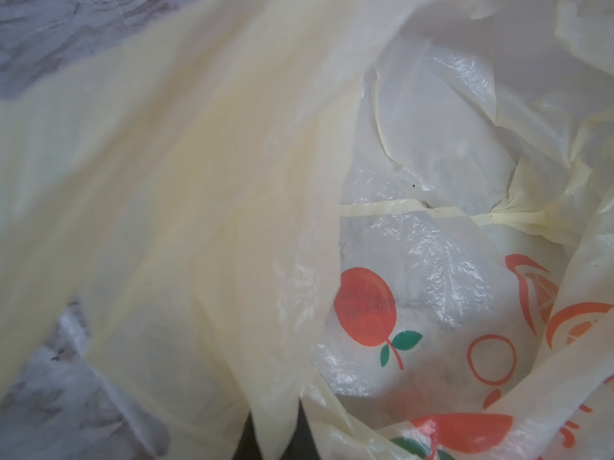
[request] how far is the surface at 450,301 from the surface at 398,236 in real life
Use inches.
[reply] roughly 1.9 in
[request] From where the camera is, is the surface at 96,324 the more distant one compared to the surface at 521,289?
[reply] no
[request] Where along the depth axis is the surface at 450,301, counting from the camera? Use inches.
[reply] roughly 6.7 in
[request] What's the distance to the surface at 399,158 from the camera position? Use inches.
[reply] roughly 7.7 in
